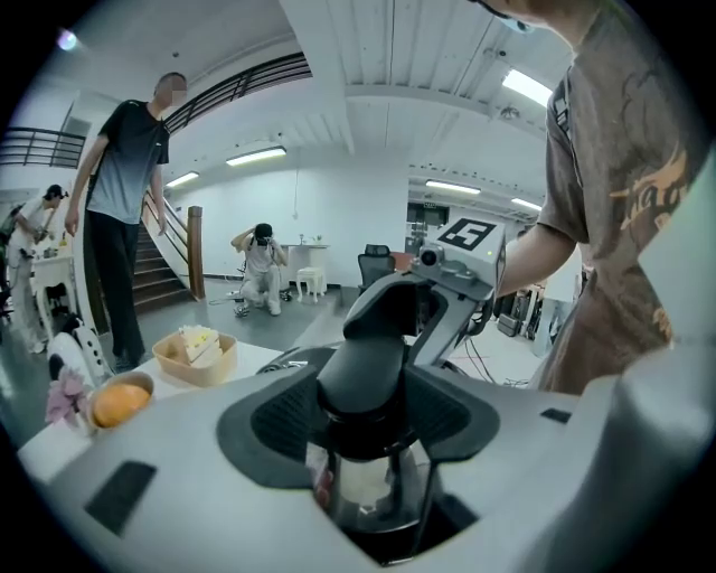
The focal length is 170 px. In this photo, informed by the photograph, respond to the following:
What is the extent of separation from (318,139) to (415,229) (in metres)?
3.840

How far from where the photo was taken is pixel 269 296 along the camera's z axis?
1.689m

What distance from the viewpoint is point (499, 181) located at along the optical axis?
9.092 ft

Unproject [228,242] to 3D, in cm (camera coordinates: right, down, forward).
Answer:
(-269.3, -89.0, 293.6)

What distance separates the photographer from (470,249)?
153mm

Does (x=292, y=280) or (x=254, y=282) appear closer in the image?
(x=254, y=282)

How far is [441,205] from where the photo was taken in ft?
14.611

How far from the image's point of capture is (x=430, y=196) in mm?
4043

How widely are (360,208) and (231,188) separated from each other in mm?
2767

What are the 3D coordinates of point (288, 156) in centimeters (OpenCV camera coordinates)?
(-130.7, -239.8, 254.0)

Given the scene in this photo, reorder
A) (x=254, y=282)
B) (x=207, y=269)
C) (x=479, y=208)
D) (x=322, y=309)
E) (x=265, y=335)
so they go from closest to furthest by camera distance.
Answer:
(x=265, y=335) < (x=254, y=282) < (x=322, y=309) < (x=207, y=269) < (x=479, y=208)

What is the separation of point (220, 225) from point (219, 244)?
1.334 ft

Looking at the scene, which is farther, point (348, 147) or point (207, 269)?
point (207, 269)

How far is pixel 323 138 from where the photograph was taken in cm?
223.9

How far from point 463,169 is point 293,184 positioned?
3.372 metres

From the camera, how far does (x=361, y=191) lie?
8.626ft

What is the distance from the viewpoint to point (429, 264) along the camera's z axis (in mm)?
183
